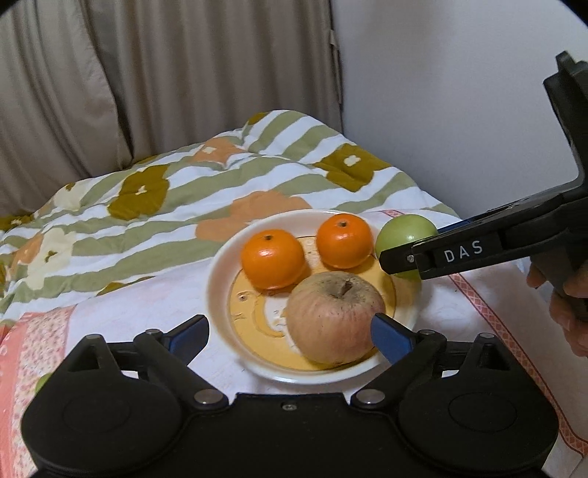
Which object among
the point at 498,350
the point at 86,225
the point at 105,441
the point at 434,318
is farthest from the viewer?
the point at 86,225

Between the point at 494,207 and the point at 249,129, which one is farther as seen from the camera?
the point at 249,129

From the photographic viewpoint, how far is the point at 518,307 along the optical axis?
216mm

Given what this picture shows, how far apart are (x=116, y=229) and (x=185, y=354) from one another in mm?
781

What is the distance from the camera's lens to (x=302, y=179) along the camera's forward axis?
73.0 cm

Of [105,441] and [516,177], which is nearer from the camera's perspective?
[105,441]

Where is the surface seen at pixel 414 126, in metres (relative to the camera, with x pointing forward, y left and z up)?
(0.853, -0.461, 0.475)

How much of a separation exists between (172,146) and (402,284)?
1.24 m

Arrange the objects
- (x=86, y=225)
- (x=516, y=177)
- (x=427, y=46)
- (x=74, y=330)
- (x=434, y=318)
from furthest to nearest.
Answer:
1. (x=86, y=225)
2. (x=427, y=46)
3. (x=516, y=177)
4. (x=74, y=330)
5. (x=434, y=318)

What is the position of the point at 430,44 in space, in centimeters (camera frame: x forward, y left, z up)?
(58.4, -44.8, 66.5)

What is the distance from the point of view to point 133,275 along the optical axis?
1.891ft

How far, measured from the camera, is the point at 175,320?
0.26 metres

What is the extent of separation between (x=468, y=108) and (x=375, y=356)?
31.45 inches

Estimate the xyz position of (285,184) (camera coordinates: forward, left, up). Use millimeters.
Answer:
(729, 9, 193)

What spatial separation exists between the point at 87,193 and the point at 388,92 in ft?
4.25

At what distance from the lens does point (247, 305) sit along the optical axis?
0.26m

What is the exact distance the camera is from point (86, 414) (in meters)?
0.04

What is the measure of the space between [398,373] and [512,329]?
9.37 inches

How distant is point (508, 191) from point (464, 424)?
0.81 metres

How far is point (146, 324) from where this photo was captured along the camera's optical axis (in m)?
0.26

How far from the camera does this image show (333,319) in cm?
16.9

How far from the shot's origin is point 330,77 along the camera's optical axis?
3.652 ft

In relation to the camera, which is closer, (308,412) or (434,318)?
(308,412)
